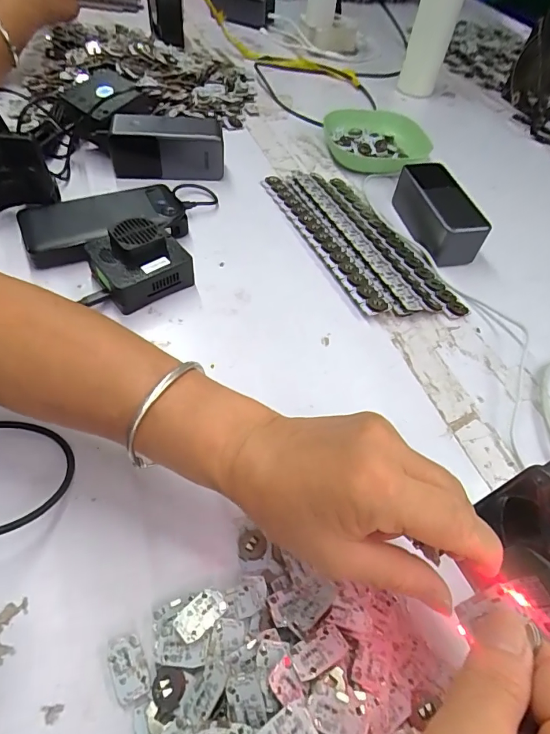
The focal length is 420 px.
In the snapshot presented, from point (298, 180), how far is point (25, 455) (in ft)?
1.418

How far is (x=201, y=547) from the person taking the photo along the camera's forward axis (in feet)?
0.924

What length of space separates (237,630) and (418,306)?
323 millimetres

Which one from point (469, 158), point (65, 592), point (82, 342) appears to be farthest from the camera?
point (469, 158)

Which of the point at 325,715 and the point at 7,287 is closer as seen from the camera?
the point at 325,715

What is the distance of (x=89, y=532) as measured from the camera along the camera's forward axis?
0.278 meters

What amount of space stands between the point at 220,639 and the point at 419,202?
1.718 feet

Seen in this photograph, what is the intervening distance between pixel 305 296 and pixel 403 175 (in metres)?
0.233

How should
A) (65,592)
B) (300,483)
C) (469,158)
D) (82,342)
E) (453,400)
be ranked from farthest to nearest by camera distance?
(469,158)
(453,400)
(65,592)
(82,342)
(300,483)

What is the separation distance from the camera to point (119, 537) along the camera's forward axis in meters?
0.279

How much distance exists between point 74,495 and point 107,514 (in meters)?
0.027

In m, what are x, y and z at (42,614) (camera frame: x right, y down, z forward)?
(-0.137, 0.146, 0.249)

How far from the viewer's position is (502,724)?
142 mm

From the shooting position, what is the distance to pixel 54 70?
0.626 meters

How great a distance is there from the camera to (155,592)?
263 mm

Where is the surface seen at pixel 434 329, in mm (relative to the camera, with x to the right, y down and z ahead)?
(157, -37, 418)

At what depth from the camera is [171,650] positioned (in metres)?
0.236

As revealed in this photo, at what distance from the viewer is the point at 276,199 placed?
51.8 centimetres

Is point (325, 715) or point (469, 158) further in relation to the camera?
point (469, 158)

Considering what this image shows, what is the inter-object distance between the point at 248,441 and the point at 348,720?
0.140 metres

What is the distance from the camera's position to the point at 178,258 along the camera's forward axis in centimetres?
39.3

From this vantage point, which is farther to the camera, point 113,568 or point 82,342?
point 113,568

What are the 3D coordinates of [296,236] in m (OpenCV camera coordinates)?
(0.024, -0.147, 0.478)
